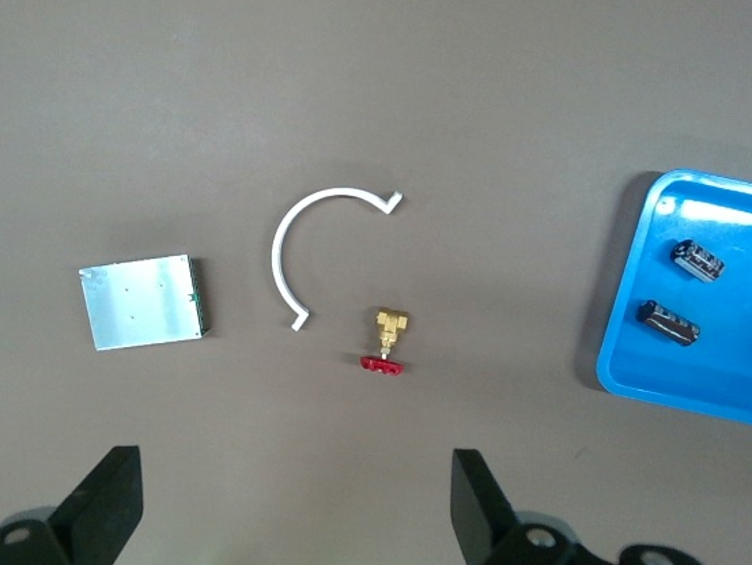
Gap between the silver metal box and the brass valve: 7.9 inches
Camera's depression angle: 80 degrees
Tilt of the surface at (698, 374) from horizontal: 1 degree
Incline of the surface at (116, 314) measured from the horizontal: 1 degree
